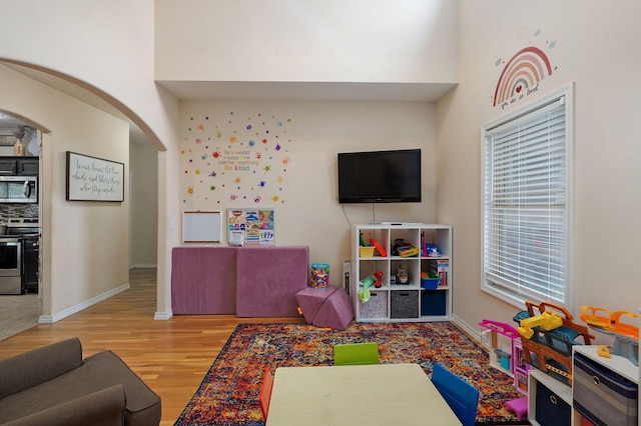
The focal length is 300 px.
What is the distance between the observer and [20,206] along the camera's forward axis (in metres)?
4.82

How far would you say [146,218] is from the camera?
6.71 m

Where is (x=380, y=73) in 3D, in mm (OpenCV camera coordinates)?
(674, -1581, 3410)

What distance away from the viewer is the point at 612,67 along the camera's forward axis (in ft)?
5.57

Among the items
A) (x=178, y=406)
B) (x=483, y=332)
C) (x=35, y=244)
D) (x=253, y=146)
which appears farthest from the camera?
(x=35, y=244)

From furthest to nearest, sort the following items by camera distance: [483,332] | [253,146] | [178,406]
1. [253,146]
2. [483,332]
3. [178,406]

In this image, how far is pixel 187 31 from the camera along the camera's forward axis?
133 inches

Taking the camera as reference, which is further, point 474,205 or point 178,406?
point 474,205

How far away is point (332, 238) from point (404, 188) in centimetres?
113

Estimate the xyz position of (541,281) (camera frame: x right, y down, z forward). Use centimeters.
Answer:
(163, 51, 223)

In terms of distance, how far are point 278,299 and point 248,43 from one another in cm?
300

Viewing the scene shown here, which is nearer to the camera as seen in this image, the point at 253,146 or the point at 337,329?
the point at 337,329

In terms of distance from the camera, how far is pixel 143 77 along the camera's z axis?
3217mm

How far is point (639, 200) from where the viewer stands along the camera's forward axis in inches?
61.2

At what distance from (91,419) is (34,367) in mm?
826

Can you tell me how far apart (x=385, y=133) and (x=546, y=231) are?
91.4 inches

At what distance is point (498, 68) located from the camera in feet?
8.89

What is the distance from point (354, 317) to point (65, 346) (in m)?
2.65

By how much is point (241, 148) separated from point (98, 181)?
85.9 inches

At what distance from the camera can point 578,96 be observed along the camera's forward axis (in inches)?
75.1

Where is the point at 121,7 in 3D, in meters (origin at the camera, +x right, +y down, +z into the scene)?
(-1.93, -2.00, 2.93)

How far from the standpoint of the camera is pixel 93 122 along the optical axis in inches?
167

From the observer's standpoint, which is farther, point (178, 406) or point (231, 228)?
point (231, 228)
